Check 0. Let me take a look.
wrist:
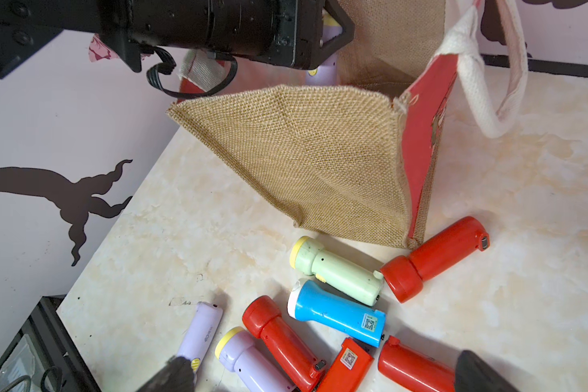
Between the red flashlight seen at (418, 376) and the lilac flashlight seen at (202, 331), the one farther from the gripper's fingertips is the lilac flashlight.
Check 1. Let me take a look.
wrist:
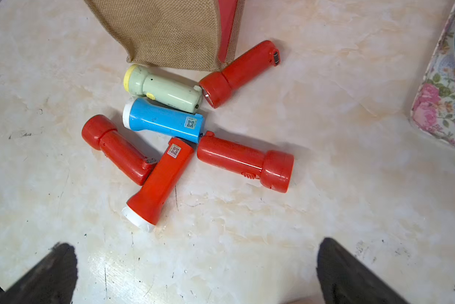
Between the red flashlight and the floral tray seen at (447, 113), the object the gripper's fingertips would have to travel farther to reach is the floral tray.
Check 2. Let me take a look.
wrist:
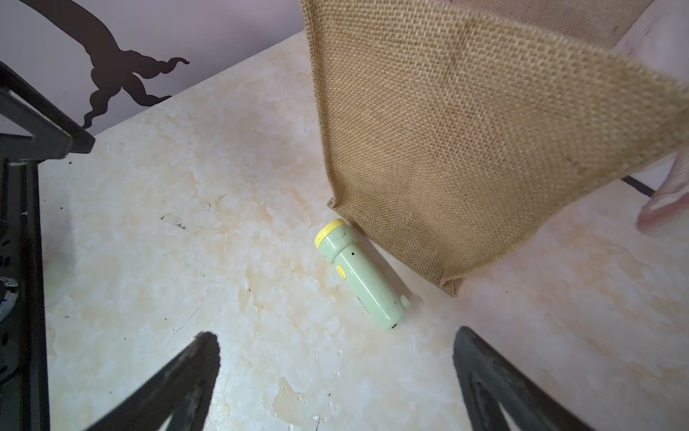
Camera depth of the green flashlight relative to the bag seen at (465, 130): farther.
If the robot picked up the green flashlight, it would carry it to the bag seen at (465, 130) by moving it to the right in the frame.
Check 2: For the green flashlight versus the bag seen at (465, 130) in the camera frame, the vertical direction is down.
